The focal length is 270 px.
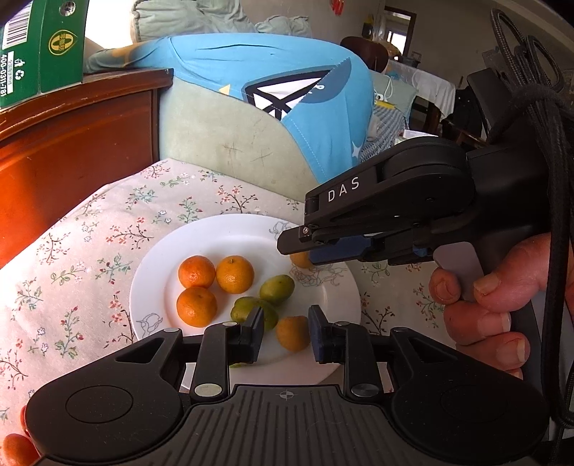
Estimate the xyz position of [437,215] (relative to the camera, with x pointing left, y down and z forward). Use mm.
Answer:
(-70, -15, 111)

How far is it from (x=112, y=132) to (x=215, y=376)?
379 mm

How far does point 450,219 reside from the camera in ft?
0.356

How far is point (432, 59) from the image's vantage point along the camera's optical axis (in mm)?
2972

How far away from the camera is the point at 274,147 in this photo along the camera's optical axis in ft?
1.081

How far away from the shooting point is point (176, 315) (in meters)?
0.201

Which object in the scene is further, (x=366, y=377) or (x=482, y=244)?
(x=482, y=244)

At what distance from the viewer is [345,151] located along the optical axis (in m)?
0.301

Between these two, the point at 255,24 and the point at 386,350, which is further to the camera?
the point at 255,24

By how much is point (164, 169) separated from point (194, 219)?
13.9cm

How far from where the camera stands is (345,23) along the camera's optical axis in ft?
5.202

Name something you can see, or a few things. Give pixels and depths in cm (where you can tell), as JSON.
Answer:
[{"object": "red-brown wooden cabinet", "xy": [71, 150], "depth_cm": 24.4}, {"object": "pale green cushion", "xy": [229, 150], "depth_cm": 36.1}, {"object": "blue cushion", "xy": [272, 86], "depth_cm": 28.4}, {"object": "white plate", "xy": [201, 236], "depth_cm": 27.0}, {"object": "green carton", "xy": [39, 46]}]

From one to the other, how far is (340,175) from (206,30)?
2.391ft

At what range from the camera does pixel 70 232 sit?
0.247 metres

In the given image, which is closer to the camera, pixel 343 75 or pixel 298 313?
pixel 298 313

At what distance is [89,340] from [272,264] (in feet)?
0.622

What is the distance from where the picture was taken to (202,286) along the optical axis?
21.2 cm

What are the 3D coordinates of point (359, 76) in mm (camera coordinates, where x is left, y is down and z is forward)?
(-81, -195, 252)
